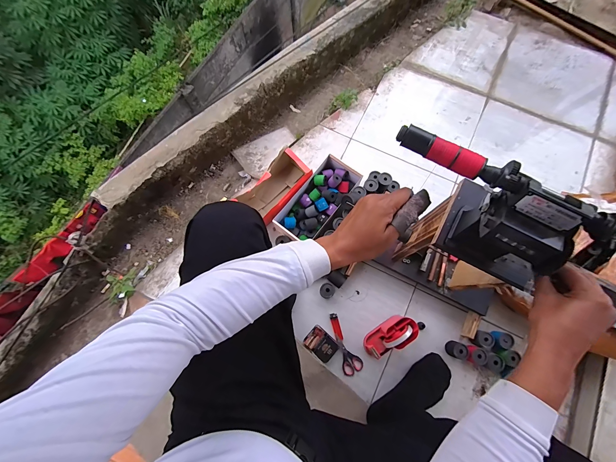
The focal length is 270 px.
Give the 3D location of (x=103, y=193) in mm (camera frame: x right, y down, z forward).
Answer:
(-601, -109, 795)

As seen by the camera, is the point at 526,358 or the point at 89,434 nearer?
the point at 89,434

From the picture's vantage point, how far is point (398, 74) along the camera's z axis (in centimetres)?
106.5

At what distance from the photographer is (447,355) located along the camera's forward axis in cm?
79.7

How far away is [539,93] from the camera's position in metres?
1.037

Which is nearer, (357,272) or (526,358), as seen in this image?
(526,358)

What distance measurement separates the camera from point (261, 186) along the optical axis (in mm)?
933

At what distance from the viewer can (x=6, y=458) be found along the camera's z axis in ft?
0.550

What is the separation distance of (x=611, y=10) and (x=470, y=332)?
1.527 meters

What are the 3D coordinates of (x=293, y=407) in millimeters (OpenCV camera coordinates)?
(-27, 325, 498)

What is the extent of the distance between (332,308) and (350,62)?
0.999 meters

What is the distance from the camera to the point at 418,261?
799 mm

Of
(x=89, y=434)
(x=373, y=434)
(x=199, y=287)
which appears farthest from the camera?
(x=373, y=434)

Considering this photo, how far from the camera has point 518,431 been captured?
332 millimetres

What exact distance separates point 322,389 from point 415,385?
255 mm

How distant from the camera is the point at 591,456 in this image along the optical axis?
0.706 meters

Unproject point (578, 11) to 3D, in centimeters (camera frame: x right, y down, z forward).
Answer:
(116.0, -94.1, 115.9)

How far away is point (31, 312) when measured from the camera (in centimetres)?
76.0

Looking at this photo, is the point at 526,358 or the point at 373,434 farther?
the point at 373,434

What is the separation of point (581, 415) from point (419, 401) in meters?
0.459

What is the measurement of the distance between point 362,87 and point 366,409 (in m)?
1.149

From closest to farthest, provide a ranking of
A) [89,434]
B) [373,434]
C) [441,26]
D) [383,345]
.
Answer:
[89,434]
[373,434]
[383,345]
[441,26]

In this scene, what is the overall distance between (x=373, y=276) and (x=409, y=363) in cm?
26.8
